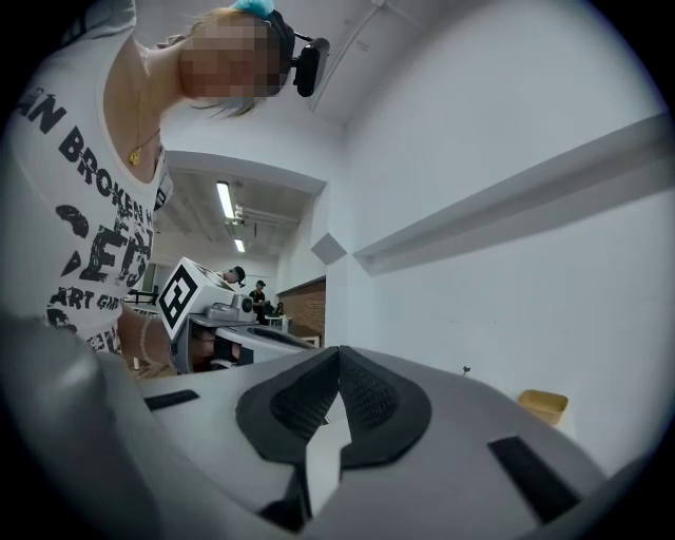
**Question:** What is the Euclidean distance between the point at (474, 273) and the point at (290, 138) (meters)?
**Answer:** About 1.86 metres

**Question:** The point at (248, 305) from the point at (295, 130), distance (meters)?
**Answer:** About 1.95 metres

**Question:** What's the straight distance from the point at (237, 237) over to the point at (336, 258) (meters)?
**Answer:** About 4.86 metres

**Question:** In this picture, how far from the camera is the point at (295, 130) (meters)?
**Answer:** About 1.35 metres

